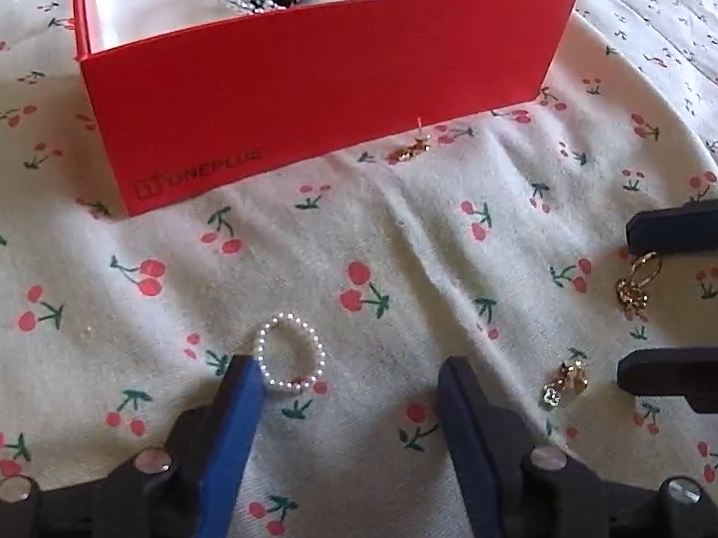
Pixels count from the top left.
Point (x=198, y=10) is 0.03 m above the bed.
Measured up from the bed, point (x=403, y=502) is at 0.00 m.
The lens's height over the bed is 0.11 m.
